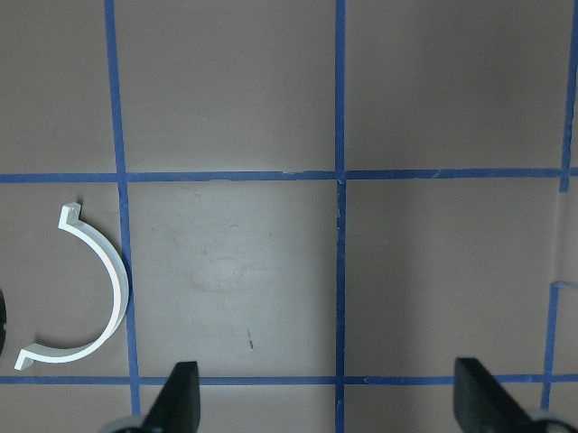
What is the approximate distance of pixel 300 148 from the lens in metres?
0.453

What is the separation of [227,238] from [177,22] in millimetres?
235

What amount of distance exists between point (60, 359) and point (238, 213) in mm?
260

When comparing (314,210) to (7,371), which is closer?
(314,210)

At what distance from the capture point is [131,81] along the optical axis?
446mm

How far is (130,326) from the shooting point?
0.485m

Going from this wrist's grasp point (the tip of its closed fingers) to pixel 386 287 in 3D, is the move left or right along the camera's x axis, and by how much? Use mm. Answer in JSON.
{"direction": "right", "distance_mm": 96}

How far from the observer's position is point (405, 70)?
17.31 inches

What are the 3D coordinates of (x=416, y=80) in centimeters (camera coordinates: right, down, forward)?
(13.2, -14.5, 44.1)

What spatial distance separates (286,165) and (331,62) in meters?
0.117

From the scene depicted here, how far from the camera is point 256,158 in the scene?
0.455 metres

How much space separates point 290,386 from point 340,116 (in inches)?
12.40

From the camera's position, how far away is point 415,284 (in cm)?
47.3

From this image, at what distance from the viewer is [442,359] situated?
484mm

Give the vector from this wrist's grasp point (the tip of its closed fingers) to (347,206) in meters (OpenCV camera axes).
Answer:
(0.049, -0.071, 0.301)

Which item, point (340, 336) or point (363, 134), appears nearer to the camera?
point (363, 134)

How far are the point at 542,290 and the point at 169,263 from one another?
422mm

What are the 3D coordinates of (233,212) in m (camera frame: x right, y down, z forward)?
(-0.064, -0.006, 0.464)

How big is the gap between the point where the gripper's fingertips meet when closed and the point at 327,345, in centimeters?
33.8

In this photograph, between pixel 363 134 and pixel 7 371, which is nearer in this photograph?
pixel 363 134

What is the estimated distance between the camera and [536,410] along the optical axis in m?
0.491

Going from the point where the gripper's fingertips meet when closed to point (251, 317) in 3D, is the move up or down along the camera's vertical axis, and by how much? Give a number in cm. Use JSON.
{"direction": "down", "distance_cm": 5.6}

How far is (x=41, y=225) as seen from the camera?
47.0cm

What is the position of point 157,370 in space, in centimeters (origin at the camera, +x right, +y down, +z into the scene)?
(-15.7, 17.9, 49.3)

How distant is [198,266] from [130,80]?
0.214m
